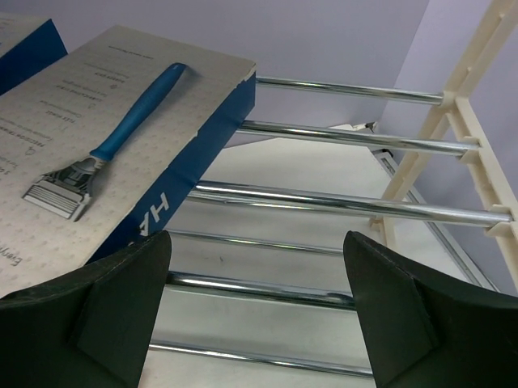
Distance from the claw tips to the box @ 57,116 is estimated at 0.122 m.
